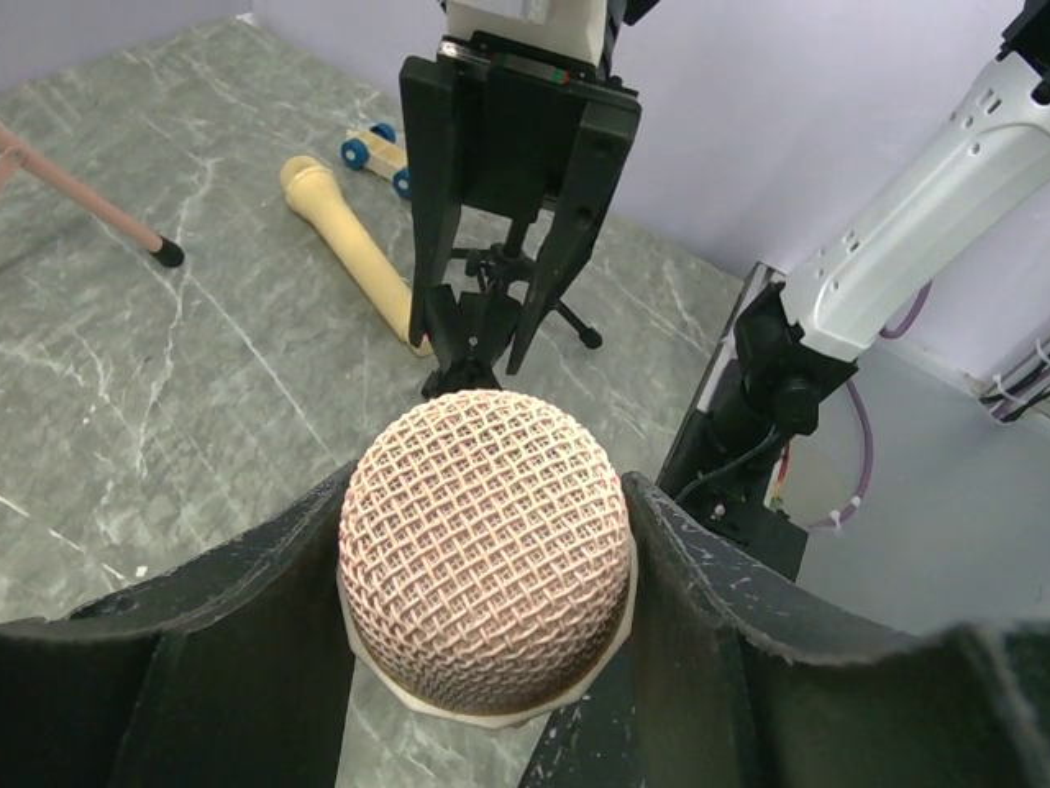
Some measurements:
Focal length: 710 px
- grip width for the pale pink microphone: 0.04 meters
